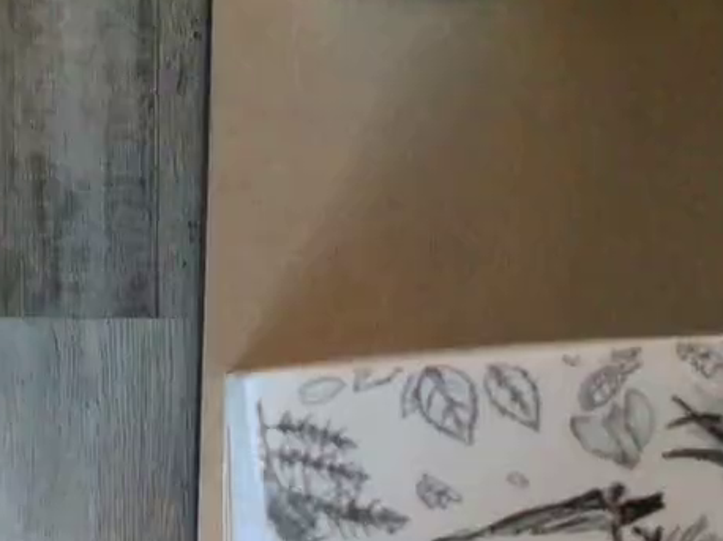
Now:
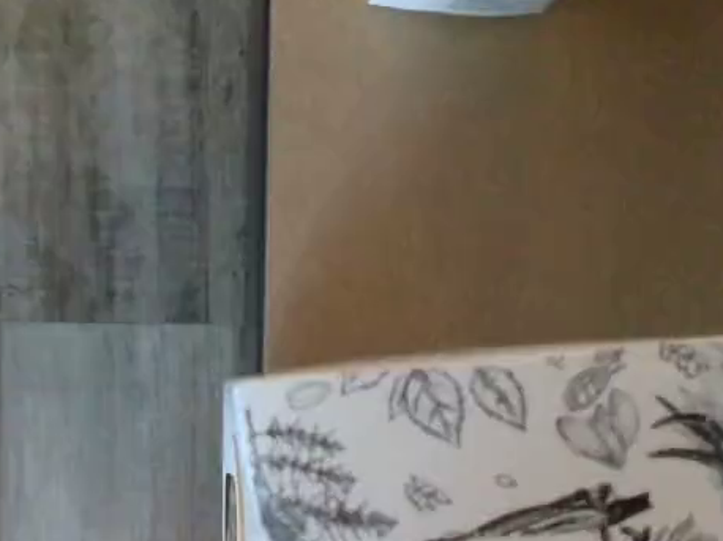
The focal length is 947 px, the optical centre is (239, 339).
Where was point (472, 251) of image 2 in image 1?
[423, 240]
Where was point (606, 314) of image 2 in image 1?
[565, 307]
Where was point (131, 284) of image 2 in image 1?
[78, 276]
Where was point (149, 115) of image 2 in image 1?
[97, 101]
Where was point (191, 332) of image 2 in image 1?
[141, 325]
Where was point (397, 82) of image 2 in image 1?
[343, 62]
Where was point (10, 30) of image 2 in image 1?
out of view
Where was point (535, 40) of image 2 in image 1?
[490, 18]
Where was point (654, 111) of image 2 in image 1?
[616, 92]
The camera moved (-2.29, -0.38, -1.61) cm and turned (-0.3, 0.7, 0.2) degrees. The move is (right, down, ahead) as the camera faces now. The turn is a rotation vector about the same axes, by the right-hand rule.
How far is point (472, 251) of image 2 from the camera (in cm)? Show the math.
In image 1: (423, 240)
Lens distortion: small
With the camera's turn undone = (423, 240) rotated by (0.3, -0.7, -0.2) degrees = (411, 235)
Parallax in x = 411 - 472 = -61 px
Pixels from centre = 411 - 239 = 172 px
Depth = (focal length · move right - pixels from centre · move ahead) / parallax = (947 · (-2.29) - 172 · (-1.61)) / (-61) = (-2168.63 - (-276.92)) / (-61) = -1891.71 / (-61) = 31.0 cm
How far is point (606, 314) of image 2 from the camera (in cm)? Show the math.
In image 1: (565, 307)
Lens distortion: small
With the camera's turn undone = (565, 307) rotated by (0.3, -0.7, -0.2) degrees = (552, 301)
Parallax in x = 552 - 606 = -54 px
Pixels from centre = 552 - 239 = 313 px
Depth = (focal length · move right - pixels from centre · move ahead) / parallax = (947 · (-2.29) - 313 · (-1.61)) / (-54) = (-2168.63 - (-503.93)) / (-54) = -1664.7 / (-54) = 30.8 cm
